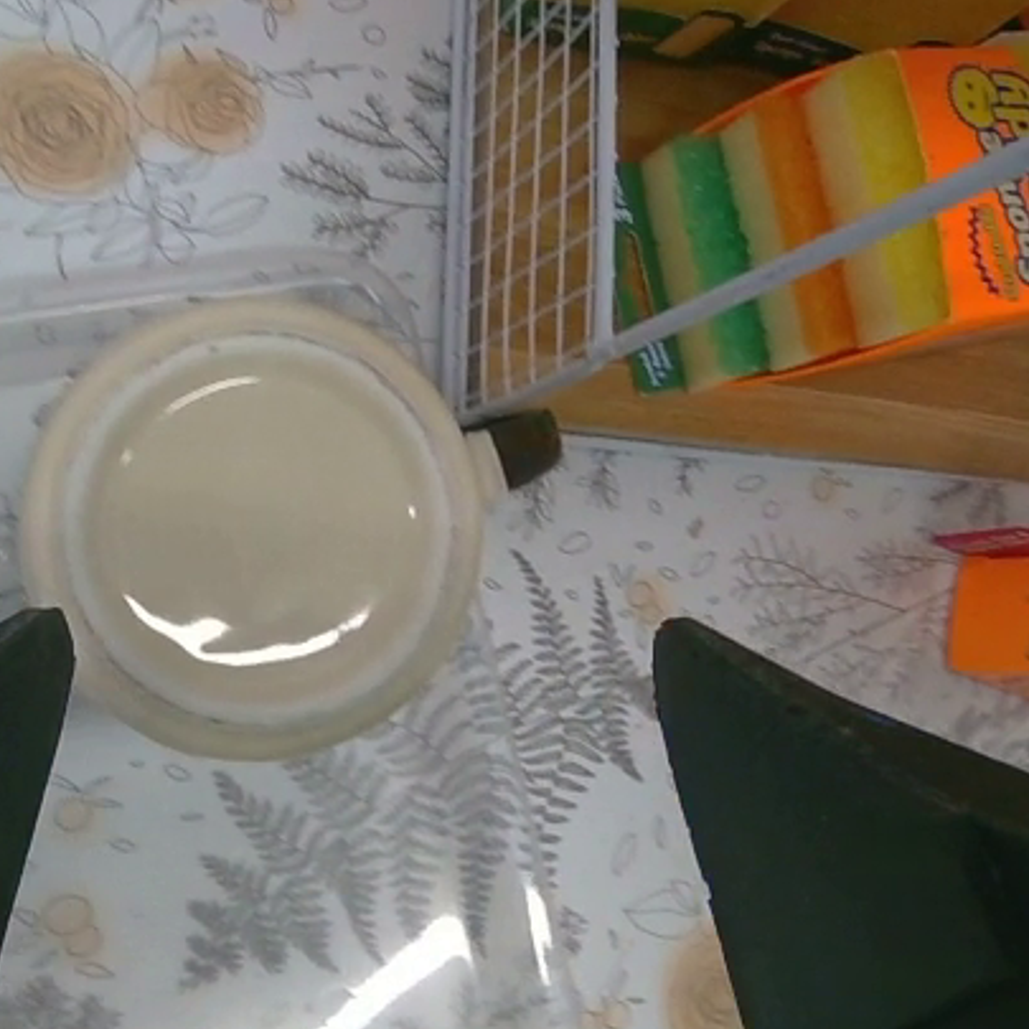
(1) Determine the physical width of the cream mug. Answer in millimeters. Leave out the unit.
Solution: 80
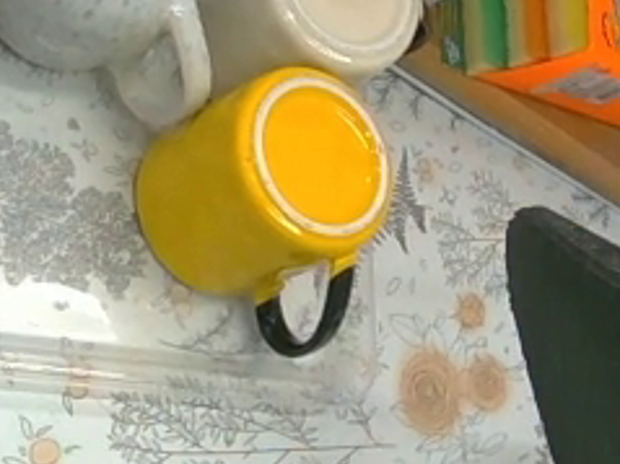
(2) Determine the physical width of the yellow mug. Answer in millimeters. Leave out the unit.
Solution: 92
